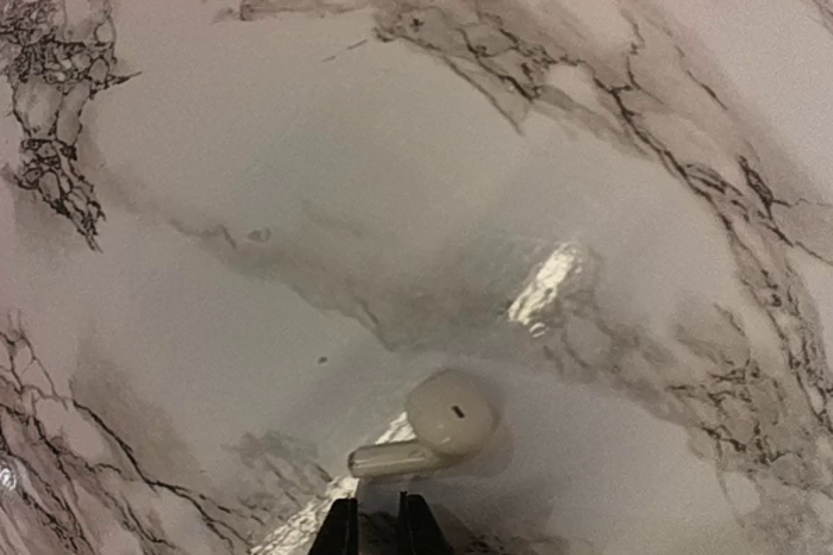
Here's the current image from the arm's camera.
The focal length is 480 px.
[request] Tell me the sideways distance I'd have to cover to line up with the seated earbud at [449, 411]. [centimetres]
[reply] 1.4 right
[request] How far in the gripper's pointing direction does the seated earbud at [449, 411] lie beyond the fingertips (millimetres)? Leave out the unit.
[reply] 12
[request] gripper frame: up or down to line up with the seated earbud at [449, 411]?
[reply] up
